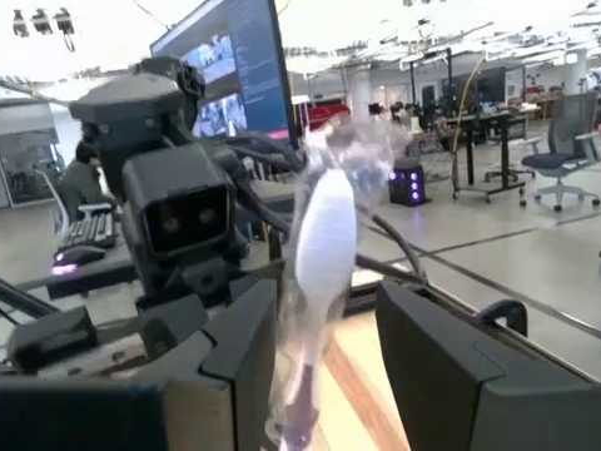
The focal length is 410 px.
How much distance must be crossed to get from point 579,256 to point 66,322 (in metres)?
3.473

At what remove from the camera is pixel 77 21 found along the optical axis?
465.9cm

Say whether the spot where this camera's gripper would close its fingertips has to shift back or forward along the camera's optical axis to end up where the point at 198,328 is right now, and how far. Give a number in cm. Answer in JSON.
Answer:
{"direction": "forward", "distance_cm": 8.7}

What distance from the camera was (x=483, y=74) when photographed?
4.713 m

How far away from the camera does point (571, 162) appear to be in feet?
12.758

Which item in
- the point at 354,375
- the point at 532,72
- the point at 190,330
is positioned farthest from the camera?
the point at 532,72

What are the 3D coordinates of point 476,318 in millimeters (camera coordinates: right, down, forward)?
(255, 136, 595)

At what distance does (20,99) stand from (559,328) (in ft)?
18.813

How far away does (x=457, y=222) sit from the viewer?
13.399ft

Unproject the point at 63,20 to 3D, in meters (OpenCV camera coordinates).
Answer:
(-2.776, -2.393, 4.635)

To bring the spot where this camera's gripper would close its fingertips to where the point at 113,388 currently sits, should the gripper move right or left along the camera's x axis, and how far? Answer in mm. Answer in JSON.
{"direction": "left", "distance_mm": 24}

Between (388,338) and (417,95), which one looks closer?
(388,338)

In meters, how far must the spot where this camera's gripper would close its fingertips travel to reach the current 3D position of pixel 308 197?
0.027

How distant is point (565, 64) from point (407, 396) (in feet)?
20.857

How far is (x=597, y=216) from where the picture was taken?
3714 millimetres

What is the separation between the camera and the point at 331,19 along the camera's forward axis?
201.29 inches

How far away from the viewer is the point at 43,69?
185.08 inches

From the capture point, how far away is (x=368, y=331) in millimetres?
637

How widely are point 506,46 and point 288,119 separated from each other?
17.763 feet

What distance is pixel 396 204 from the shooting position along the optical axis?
5.151 m

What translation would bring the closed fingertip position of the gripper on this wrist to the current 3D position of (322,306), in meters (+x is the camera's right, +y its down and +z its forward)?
(-0.001, 0.004, 0.004)

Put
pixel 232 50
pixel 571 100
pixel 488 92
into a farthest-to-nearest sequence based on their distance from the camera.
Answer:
pixel 488 92, pixel 571 100, pixel 232 50

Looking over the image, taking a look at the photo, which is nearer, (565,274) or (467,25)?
(565,274)

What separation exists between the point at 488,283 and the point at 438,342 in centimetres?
294.8

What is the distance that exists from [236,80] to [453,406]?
3.477 ft

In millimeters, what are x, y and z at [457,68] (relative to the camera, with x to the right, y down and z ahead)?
(2013, -2016, 5261)

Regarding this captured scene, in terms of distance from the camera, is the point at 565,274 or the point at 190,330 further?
the point at 565,274
